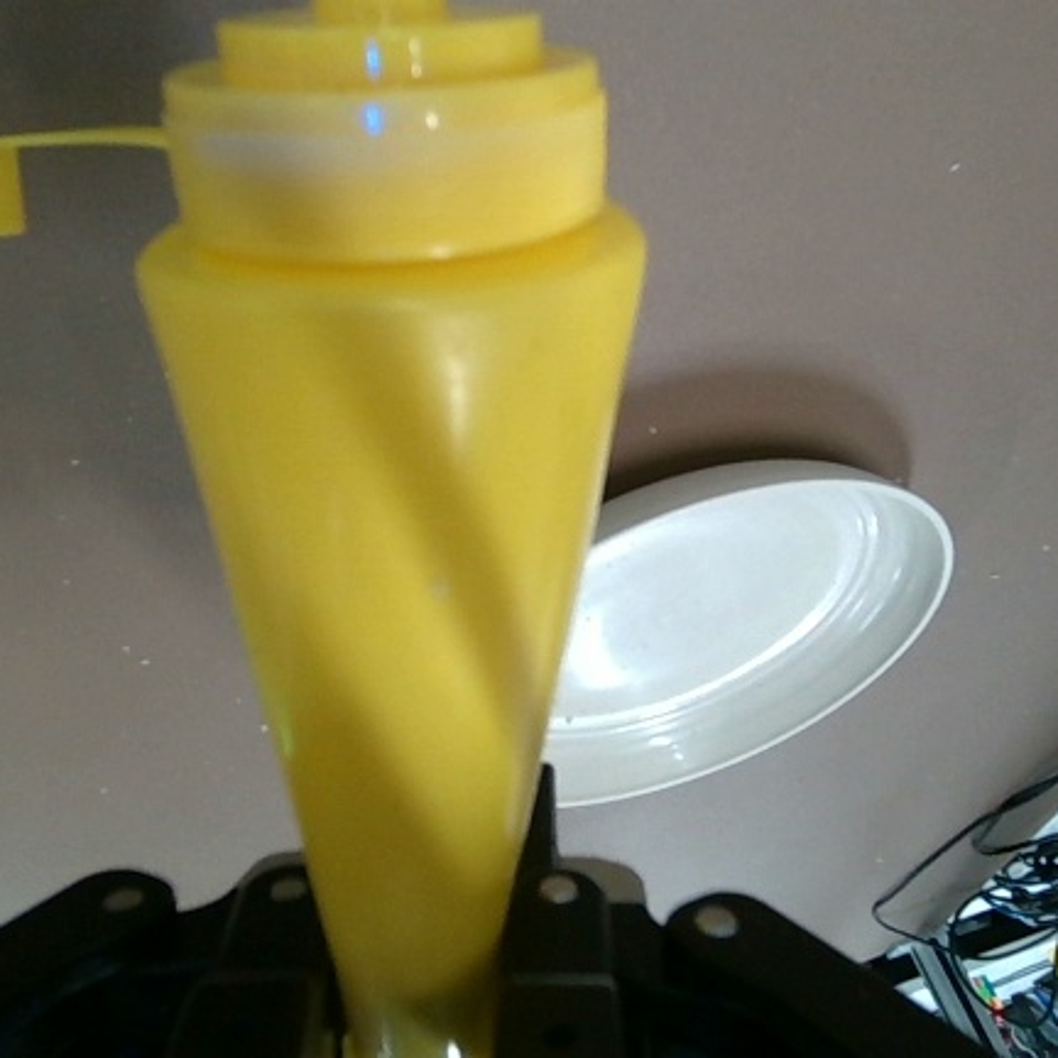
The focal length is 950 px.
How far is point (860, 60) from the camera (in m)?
0.208
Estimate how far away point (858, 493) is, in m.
0.303
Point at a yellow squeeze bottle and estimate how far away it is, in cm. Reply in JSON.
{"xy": [393, 287], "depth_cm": 7.6}
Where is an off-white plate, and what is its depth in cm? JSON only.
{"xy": [753, 591], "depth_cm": 34.9}
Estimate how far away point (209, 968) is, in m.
0.103
